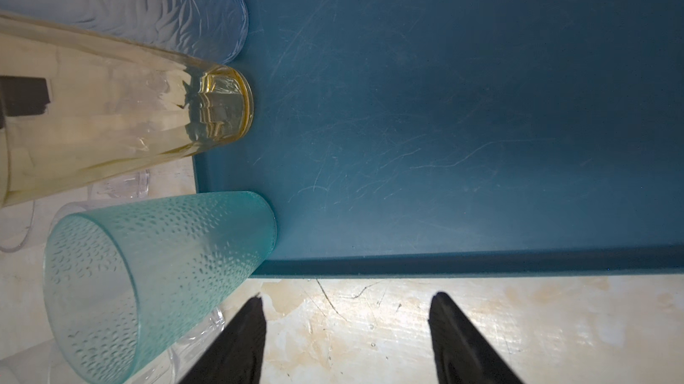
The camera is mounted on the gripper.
(1) Lateral shift needed to align the end effector with the dark teal tray @ (x=478, y=84)?
Solution: Taken left-right from the claw, the dark teal tray @ (x=478, y=84) is located 0.082 meters right.
(2) What's the approach distance from the fingertips to the dark teal tray @ (x=478, y=84)?
Solution: The remaining forward travel before the fingers are even with the dark teal tray @ (x=478, y=84) is 0.118 meters.
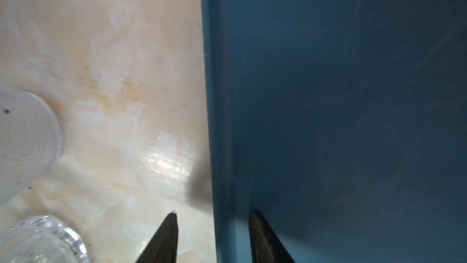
(3) Lateral shift needed to align the end effector with the tray @ (x=351, y=105)?
Solution: Taken left-right from the claw, the tray @ (x=351, y=105) is located 0.060 meters right.
(4) What's the approach distance from the fingertips to the tray @ (x=351, y=105)?
Solution: The remaining forward travel before the fingers are even with the tray @ (x=351, y=105) is 0.012 meters.
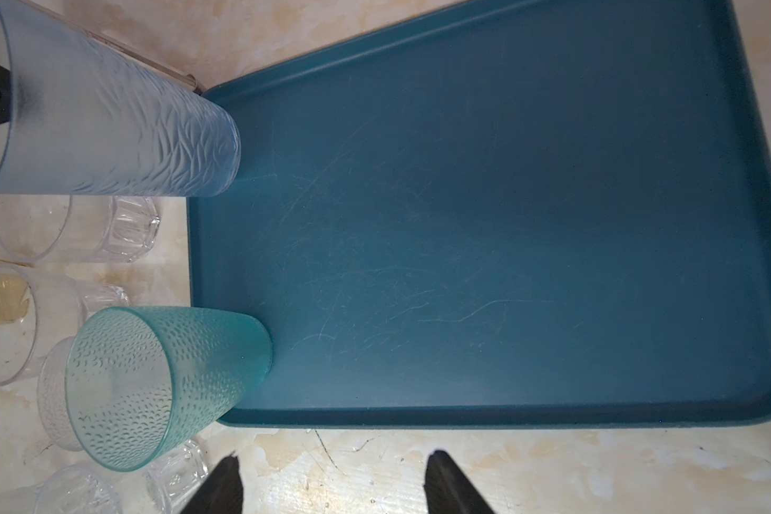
(5) Lateral shift needed to align the end effector with the dark blue tray @ (x=553, y=215)?
Solution: Taken left-right from the claw, the dark blue tray @ (x=553, y=215) is located 0.143 meters right.
(6) What's the approach distance from the fingertips to the dark blue tray @ (x=553, y=215)?
Solution: The remaining forward travel before the fingers are even with the dark blue tray @ (x=553, y=215) is 0.165 meters.
